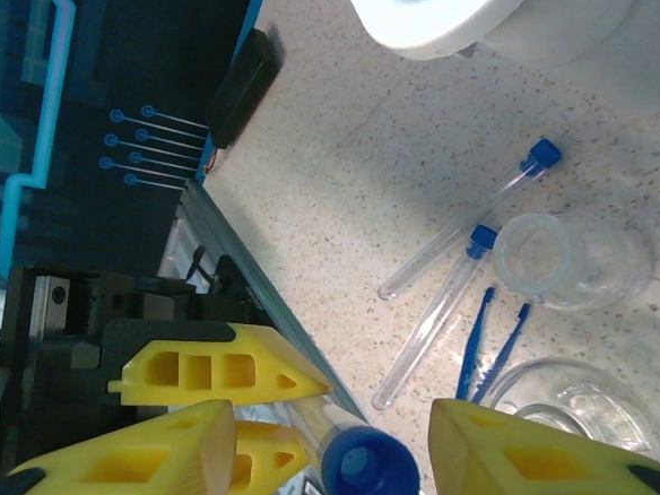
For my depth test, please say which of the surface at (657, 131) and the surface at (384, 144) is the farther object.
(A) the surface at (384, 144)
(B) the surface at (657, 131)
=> (A) the surface at (384, 144)
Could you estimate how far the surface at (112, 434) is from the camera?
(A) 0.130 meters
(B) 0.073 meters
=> (B) 0.073 meters
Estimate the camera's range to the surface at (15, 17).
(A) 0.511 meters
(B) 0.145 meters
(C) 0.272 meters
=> (A) 0.511 meters
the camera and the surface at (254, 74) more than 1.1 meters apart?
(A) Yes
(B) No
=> (B) No
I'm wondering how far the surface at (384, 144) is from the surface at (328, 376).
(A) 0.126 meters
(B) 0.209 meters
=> (B) 0.209 meters
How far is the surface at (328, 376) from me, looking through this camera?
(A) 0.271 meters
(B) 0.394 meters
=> (B) 0.394 meters
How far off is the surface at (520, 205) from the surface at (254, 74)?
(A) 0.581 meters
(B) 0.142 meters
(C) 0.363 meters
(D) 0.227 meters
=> (C) 0.363 meters
